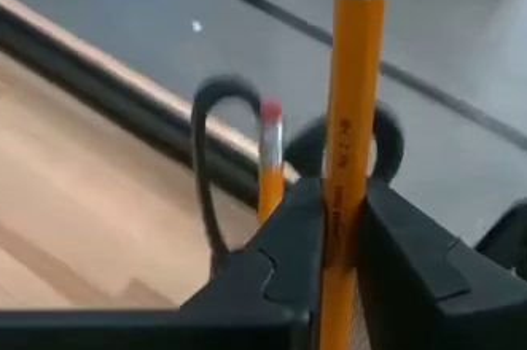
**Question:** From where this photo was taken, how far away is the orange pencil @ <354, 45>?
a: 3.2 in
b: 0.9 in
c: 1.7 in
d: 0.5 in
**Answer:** a

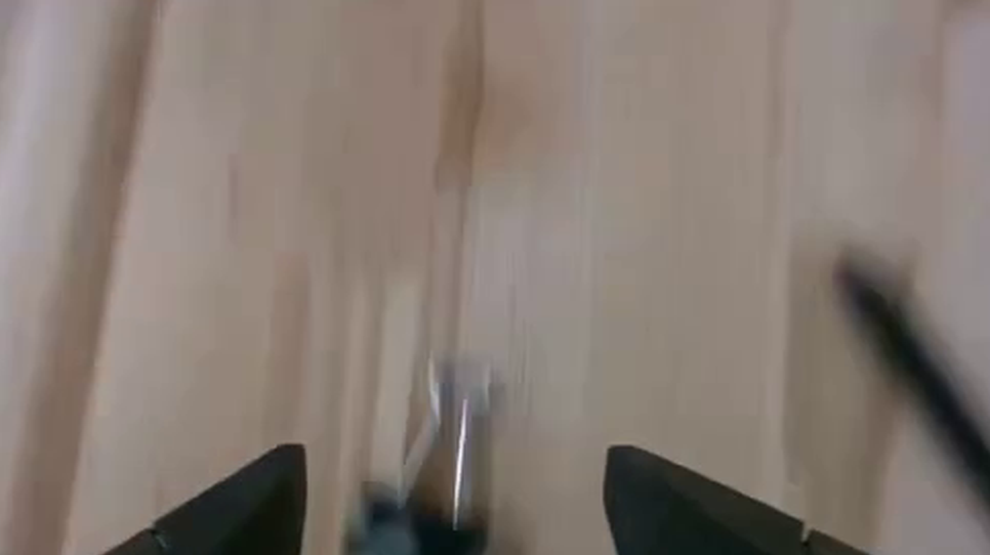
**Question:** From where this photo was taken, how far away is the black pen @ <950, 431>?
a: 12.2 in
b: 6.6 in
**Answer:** b

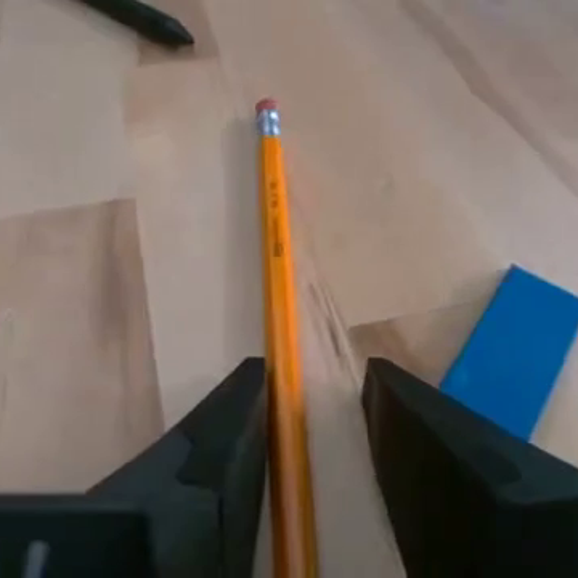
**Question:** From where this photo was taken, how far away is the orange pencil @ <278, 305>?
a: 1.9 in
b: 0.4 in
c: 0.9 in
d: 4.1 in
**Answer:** d

